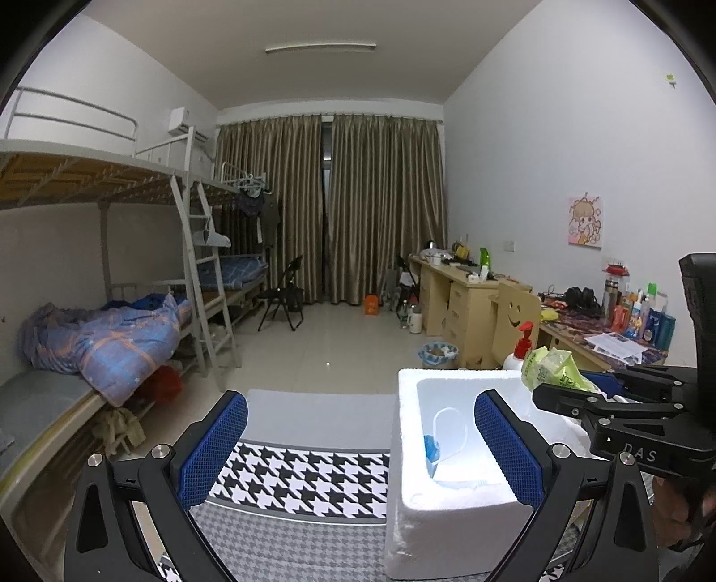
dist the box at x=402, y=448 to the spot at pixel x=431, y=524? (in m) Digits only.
0.06
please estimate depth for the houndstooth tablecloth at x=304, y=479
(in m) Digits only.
0.32
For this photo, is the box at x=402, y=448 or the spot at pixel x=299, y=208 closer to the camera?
box at x=402, y=448
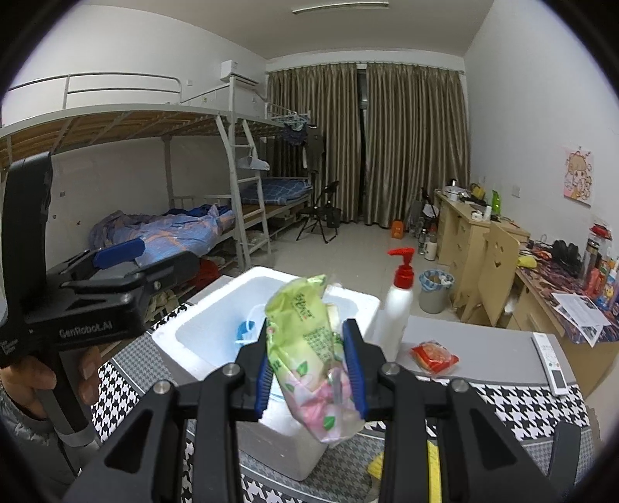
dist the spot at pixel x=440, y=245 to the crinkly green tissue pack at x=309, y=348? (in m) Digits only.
2.72
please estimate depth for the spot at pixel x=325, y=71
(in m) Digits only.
2.94
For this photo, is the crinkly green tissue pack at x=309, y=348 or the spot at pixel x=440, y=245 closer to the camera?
crinkly green tissue pack at x=309, y=348
